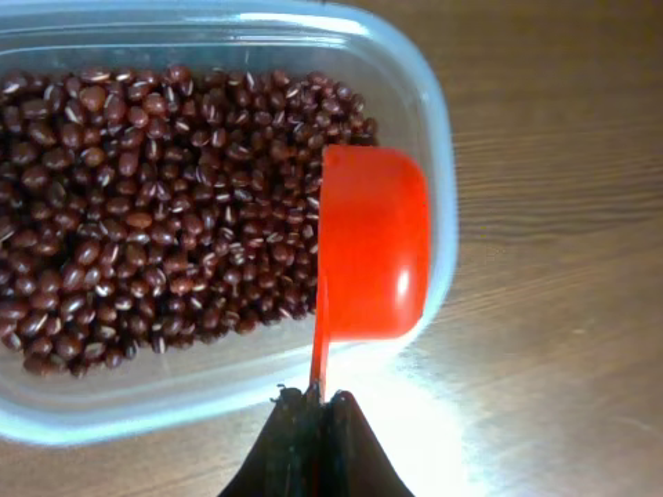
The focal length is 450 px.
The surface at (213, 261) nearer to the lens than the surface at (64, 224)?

no

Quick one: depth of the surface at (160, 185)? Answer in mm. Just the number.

143

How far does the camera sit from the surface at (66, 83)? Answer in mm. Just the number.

129

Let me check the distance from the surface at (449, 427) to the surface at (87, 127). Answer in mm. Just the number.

240

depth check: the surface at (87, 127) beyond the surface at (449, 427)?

no

